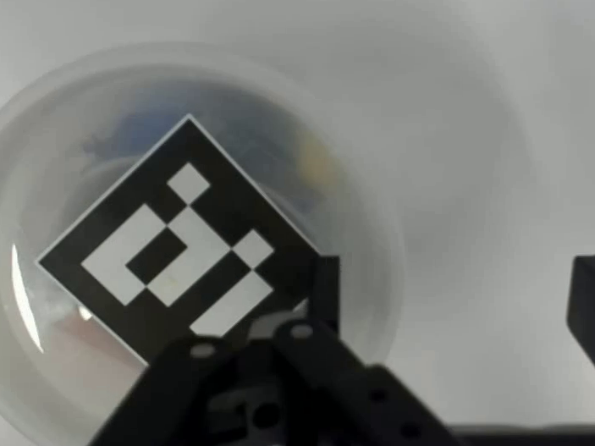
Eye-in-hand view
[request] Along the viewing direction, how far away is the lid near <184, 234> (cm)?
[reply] 16.9
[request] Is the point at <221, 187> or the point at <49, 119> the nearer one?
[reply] point at <221, 187>
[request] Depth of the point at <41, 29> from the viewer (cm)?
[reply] 22.8
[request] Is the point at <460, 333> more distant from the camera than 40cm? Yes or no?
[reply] no
